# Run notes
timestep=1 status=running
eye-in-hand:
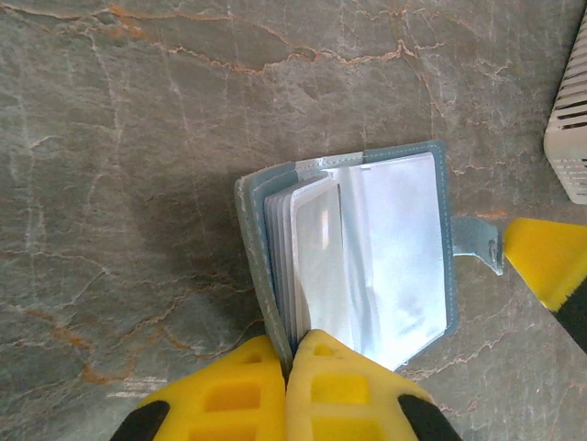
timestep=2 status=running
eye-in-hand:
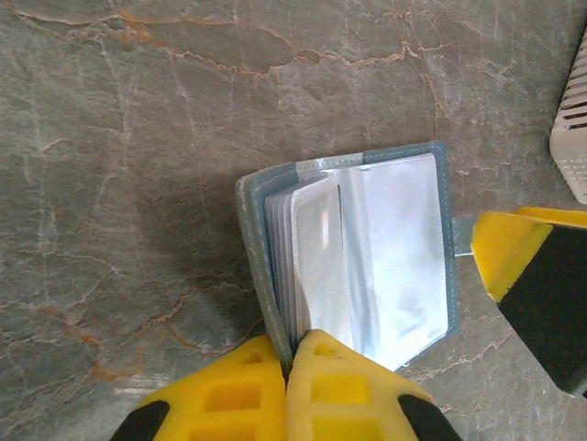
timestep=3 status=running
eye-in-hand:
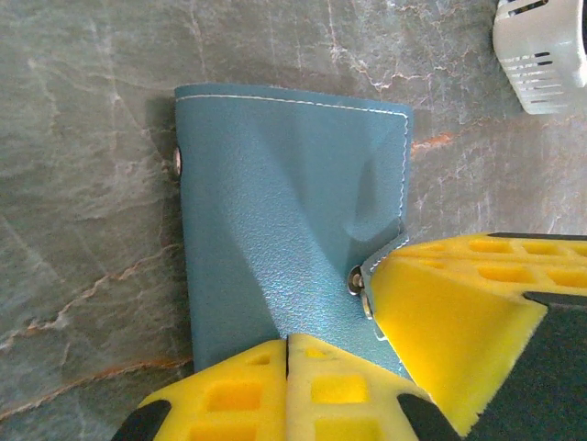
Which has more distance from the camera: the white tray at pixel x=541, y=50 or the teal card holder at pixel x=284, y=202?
the white tray
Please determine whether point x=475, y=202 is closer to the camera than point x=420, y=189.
no
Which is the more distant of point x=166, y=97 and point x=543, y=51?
point x=543, y=51
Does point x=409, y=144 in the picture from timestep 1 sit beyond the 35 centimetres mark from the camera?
no
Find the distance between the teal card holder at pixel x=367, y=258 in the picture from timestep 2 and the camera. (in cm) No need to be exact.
15 centimetres
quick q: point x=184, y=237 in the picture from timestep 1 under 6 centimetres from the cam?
no
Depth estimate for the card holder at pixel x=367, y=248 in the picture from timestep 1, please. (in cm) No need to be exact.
15 centimetres
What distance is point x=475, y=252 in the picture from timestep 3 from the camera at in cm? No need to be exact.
10 centimetres
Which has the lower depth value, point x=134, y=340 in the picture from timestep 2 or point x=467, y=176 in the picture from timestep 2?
point x=134, y=340 in the picture from timestep 2
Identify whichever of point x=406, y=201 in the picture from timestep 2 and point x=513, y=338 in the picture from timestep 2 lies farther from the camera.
point x=513, y=338 in the picture from timestep 2
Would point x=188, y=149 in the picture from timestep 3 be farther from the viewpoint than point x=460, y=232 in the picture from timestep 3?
no
